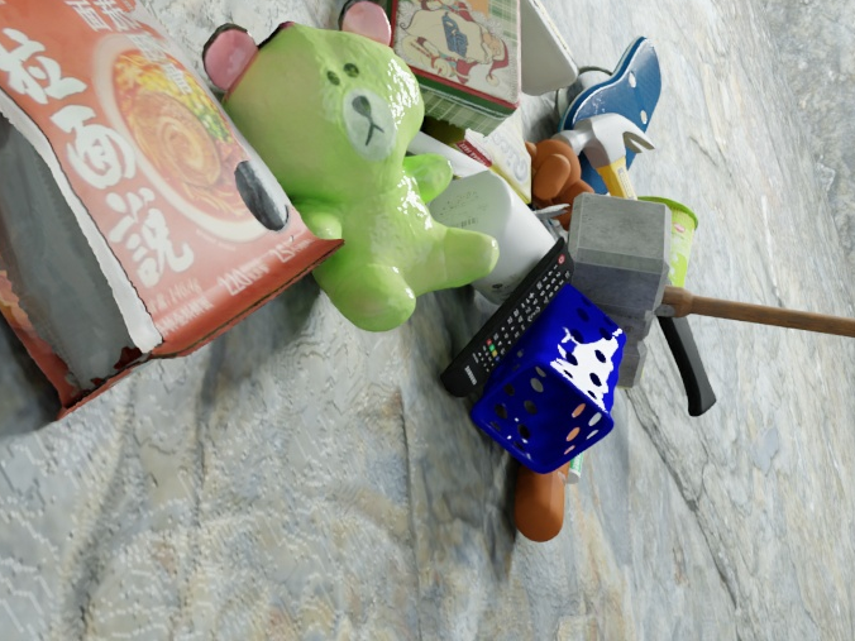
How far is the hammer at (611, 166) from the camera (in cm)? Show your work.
Edges: (569, 129), (712, 405)
True size parallel to the image plane ≈ 31.3 cm
Apparent size = √((712 − 569)² + (405 − 129)²) = 311 px
Focal length ≈ 1160 px
Depth = focal length × true size / apparent size = 1160 × 31.3 / 311 = 116.7 cm
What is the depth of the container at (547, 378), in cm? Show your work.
Edges: (617, 325), (510, 454)
True size parallel to the image plane ≈ 13.2 cm
Apparent size = √((617 − 510)² + (454 − 325)²) = 168 px
Depth = focal length × true size / apparent size = 1160 × 13.2 / 168 = 91.1 cm
